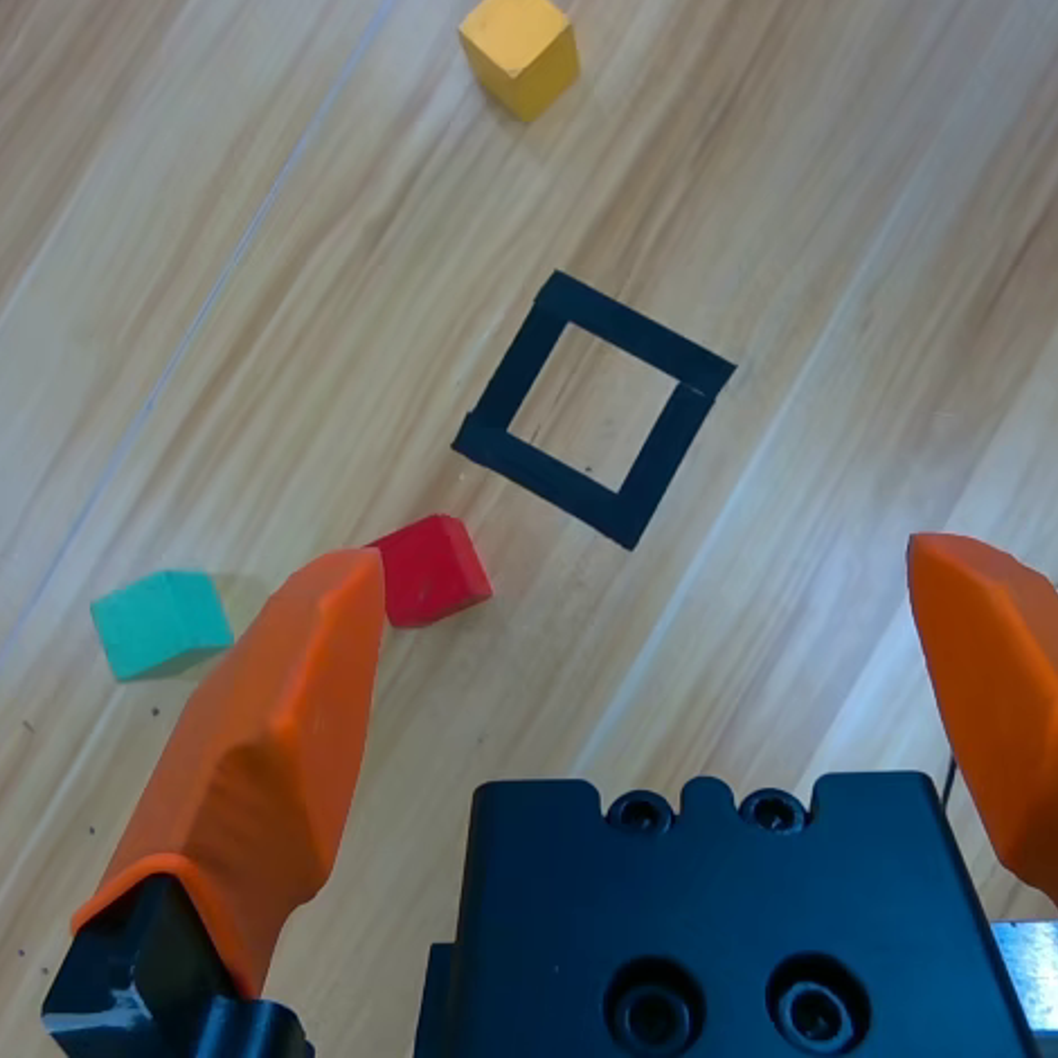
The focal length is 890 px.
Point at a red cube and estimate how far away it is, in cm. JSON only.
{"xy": [437, 575], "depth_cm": 38.9}
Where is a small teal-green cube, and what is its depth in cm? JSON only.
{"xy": [160, 624], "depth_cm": 40.3}
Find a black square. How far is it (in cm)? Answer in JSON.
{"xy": [566, 302], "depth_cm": 43.6}
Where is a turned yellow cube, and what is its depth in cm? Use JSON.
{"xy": [516, 39], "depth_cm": 41.0}
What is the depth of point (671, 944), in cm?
6.7
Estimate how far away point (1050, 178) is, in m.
0.414
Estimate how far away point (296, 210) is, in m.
0.458
